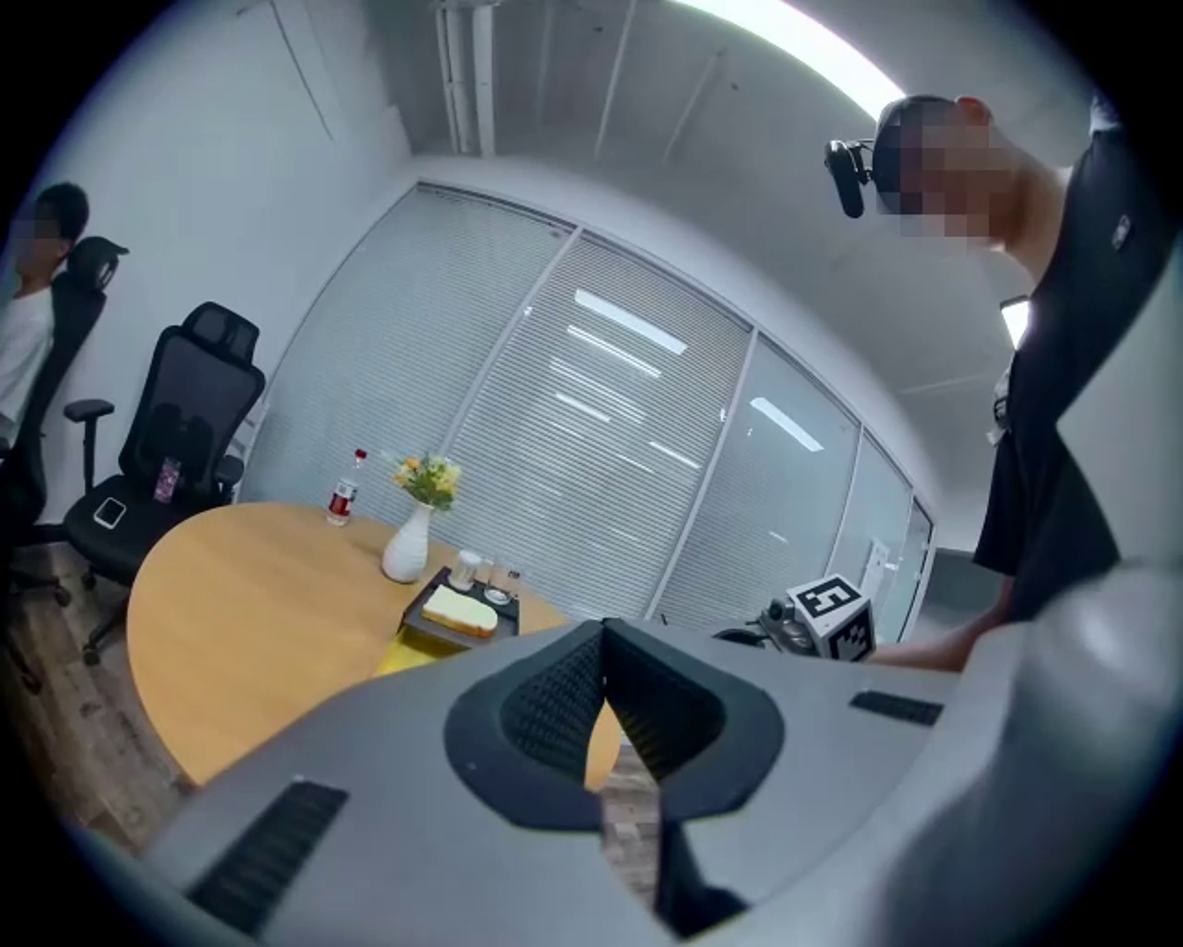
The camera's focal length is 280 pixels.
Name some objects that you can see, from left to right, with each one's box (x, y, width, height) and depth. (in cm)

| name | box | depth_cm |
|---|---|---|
| plastic bottle | [325, 449, 43, 78] | 63.2 |
| yellow cloth | [373, 627, 91, 50] | 38.0 |
| white vase | [381, 503, 53, 80] | 57.7 |
| yellow flower bouquet | [394, 455, 66, 55] | 61.4 |
| black tray | [401, 568, 118, 79] | 56.0 |
| bread slice | [421, 586, 76, 52] | 45.6 |
| small glass jar | [484, 560, 26, 45] | 60.9 |

